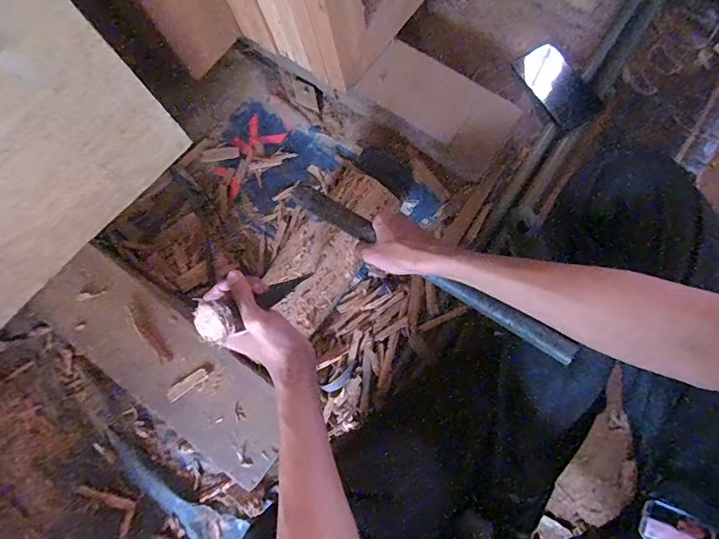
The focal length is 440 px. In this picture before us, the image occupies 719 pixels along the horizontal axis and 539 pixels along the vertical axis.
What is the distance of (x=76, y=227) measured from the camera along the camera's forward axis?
63.0 cm

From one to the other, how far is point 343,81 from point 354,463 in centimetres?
52.4

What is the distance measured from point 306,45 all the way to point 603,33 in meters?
0.53

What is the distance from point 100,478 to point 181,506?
0.428 ft

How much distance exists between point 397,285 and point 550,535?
394 millimetres

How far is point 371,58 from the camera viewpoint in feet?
2.24

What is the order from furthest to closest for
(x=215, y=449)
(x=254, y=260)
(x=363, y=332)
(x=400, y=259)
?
(x=254, y=260) → (x=363, y=332) → (x=215, y=449) → (x=400, y=259)

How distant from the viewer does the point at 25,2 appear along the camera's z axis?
424mm

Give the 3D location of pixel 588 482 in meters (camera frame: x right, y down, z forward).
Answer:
(0.323, 0.299, 0.622)

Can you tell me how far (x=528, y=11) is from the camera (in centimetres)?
75.5

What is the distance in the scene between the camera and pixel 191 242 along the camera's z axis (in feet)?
2.35

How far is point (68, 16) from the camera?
45.8cm

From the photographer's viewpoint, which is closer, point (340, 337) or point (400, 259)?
point (400, 259)

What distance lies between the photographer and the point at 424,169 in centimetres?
70.0

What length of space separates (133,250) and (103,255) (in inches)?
1.69

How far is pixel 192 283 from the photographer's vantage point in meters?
0.69

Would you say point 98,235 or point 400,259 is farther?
point 98,235

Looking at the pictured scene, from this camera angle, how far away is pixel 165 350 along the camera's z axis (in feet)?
2.05

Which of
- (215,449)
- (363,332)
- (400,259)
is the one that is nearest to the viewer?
(400,259)

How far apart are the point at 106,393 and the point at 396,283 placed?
1.487ft

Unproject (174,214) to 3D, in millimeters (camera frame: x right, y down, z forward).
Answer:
(-299, -91, 727)

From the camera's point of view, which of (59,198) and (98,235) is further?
(98,235)

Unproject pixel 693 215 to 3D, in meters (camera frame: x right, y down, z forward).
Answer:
(0.349, -0.057, 0.440)
